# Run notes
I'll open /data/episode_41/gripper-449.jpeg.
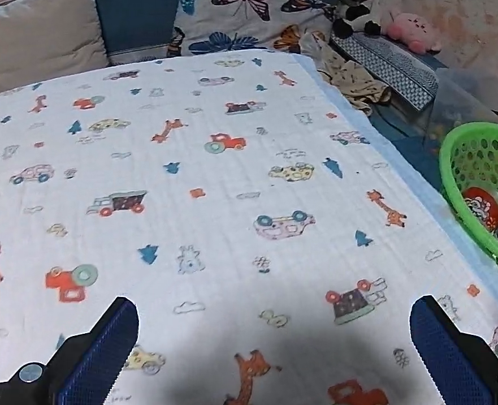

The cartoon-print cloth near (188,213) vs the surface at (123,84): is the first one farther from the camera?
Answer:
no
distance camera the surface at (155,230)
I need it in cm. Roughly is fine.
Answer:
29 cm
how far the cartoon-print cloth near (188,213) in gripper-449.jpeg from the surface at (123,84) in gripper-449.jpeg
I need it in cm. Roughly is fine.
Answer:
29 cm
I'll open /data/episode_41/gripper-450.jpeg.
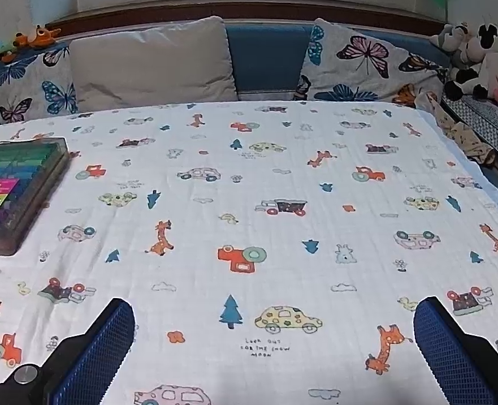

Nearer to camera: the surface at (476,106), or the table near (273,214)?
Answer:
the table near (273,214)
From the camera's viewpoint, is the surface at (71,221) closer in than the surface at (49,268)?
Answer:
no
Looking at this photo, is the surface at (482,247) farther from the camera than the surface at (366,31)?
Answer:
no
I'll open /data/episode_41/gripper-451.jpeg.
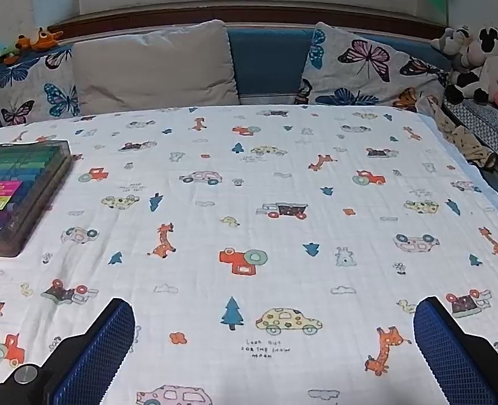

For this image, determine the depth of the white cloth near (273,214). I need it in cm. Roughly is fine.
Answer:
38 cm
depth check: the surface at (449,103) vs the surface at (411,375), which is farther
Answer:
the surface at (449,103)
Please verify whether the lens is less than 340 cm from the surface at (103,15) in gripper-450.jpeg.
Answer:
yes
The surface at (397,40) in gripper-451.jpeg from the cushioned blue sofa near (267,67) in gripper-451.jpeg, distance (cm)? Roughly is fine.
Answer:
59 cm
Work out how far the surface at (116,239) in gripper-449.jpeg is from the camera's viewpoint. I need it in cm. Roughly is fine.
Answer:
28 cm
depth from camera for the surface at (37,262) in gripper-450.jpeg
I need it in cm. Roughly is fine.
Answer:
31 cm
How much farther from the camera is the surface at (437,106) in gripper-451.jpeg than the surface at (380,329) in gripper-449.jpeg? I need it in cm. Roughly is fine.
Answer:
92 cm
